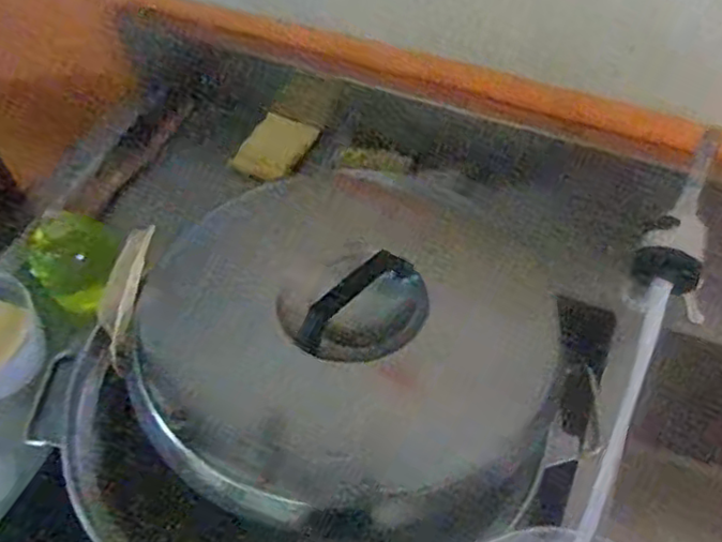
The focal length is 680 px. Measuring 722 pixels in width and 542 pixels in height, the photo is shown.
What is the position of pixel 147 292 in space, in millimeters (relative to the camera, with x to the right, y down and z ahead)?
(-215, 24, 727)

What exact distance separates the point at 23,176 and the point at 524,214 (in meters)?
0.643

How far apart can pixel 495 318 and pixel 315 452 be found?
10.91 inches

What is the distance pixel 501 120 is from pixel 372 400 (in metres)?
0.379

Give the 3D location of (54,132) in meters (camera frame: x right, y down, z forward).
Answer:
(-0.386, -0.175, 0.937)

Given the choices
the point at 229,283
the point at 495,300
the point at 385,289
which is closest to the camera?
the point at 385,289

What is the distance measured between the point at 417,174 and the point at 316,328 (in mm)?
285

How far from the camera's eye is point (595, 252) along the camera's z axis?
808 millimetres

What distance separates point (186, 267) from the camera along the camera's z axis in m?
0.751

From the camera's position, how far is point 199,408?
0.780 meters

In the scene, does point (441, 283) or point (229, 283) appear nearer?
point (229, 283)

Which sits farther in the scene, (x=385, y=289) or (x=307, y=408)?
(x=307, y=408)

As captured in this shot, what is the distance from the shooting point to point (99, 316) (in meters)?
0.736

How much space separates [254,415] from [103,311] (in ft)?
0.657

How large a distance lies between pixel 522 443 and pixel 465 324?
0.258 m

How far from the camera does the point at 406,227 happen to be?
871 millimetres

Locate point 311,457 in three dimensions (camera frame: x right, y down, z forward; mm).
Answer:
(-58, 226, 825)

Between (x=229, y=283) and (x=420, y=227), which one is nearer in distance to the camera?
(x=229, y=283)

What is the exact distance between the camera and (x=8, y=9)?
831 millimetres

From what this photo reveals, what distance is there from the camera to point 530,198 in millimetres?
841

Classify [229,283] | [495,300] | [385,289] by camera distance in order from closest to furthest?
[385,289], [229,283], [495,300]

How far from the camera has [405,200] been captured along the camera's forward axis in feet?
2.863

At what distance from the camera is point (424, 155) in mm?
855
